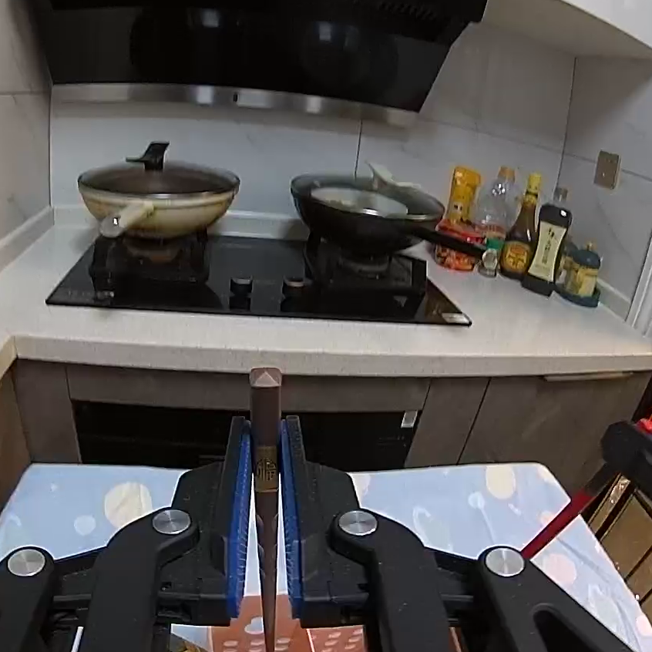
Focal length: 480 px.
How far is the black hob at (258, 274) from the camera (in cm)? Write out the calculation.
Physical size ≈ 71.9 cm
Endpoints: (73, 266), (432, 283)
Apparent size = √((432 − 73)² + (283 − 266)²) = 359 px
Depth = focal length × physical size ÷ apparent size = 480 × 71.9 ÷ 359 = 96.1 cm
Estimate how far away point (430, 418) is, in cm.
78.9
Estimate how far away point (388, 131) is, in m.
1.13
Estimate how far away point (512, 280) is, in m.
1.11
